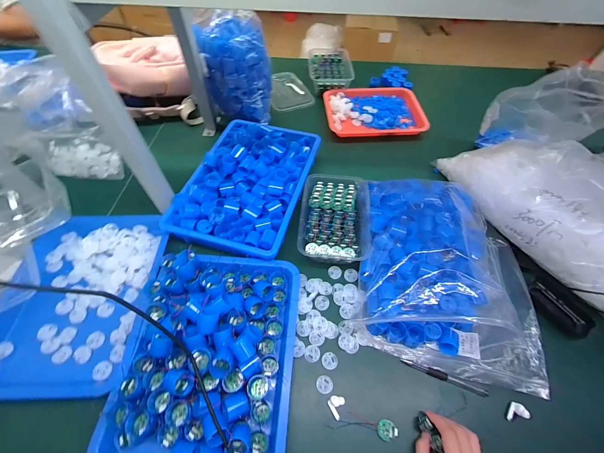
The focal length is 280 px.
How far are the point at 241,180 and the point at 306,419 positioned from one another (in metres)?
0.471

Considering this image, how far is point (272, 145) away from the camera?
0.650 metres

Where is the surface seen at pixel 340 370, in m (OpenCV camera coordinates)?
(0.064, 0.237, 0.457)

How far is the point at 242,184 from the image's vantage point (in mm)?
617

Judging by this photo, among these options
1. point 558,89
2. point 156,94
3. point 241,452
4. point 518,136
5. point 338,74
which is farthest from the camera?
point 338,74

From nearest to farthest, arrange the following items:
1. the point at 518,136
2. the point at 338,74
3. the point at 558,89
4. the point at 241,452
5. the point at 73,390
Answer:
1. the point at 241,452
2. the point at 73,390
3. the point at 558,89
4. the point at 518,136
5. the point at 338,74

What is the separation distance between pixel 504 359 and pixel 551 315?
15.6 cm

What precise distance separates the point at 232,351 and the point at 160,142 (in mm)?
639

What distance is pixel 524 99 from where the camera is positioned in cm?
62.4

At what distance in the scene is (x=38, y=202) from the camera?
59.2 cm

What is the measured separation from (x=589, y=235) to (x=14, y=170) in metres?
1.083

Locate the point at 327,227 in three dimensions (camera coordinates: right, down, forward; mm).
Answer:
(52, 1, 553)

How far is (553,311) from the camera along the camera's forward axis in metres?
0.515

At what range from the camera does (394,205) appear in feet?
1.885

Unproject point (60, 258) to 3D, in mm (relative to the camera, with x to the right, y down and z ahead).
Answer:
(-489, 66, 563)

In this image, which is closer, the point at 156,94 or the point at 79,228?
the point at 79,228

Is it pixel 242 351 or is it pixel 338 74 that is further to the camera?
pixel 338 74

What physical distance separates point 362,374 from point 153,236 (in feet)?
1.609

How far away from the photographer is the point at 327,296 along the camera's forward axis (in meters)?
0.526

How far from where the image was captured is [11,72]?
71.9cm

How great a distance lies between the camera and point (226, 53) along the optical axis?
26.40 inches

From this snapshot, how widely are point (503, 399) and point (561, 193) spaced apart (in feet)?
1.296

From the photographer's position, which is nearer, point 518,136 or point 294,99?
point 518,136
